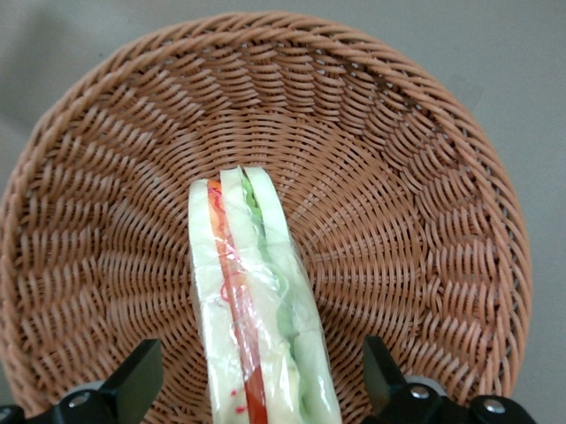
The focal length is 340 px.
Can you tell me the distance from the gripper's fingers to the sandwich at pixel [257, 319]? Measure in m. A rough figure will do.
0.03 metres.
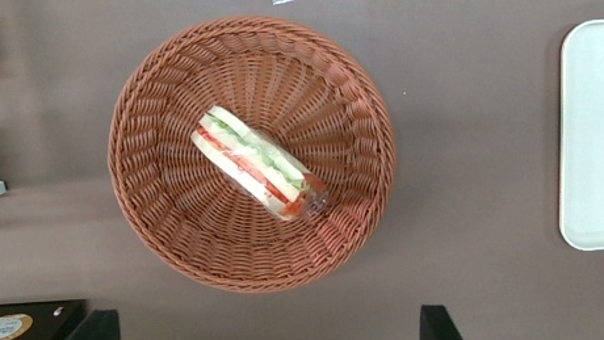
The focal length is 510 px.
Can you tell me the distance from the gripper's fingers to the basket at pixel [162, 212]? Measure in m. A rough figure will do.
0.43 metres.
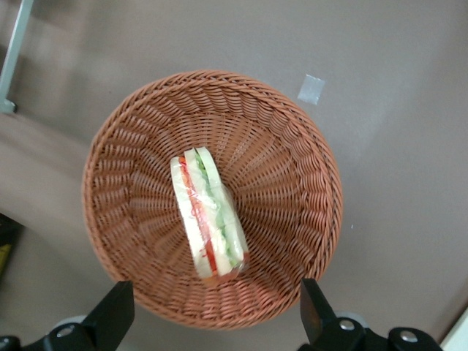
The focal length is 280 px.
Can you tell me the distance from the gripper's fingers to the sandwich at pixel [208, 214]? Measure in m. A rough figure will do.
0.11 metres.
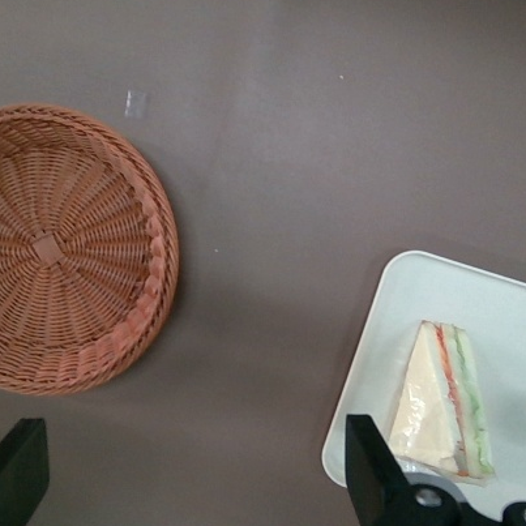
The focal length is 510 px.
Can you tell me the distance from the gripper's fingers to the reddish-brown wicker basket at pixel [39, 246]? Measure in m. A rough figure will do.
0.44 metres.
